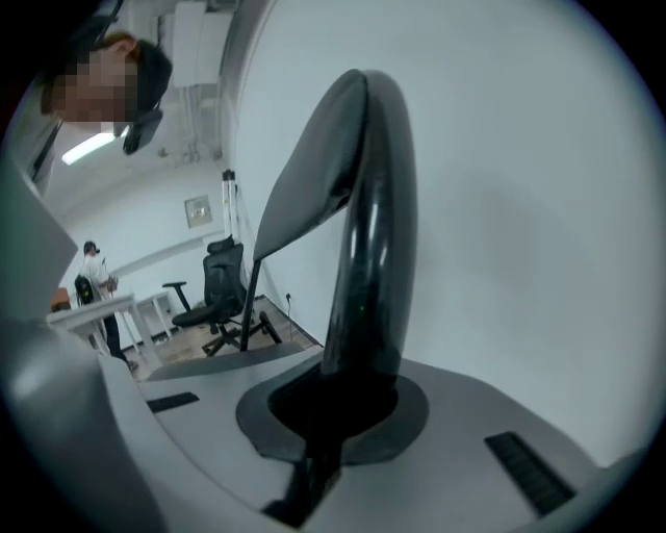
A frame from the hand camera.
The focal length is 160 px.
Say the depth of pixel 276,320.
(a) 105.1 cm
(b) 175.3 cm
(b)
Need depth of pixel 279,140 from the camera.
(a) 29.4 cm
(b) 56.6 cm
(b)
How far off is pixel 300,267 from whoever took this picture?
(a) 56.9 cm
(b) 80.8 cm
(b)
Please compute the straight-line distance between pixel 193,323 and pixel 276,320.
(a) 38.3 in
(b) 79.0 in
(a)
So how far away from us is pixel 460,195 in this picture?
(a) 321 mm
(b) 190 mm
(b)
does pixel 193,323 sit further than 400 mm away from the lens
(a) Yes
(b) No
(a)
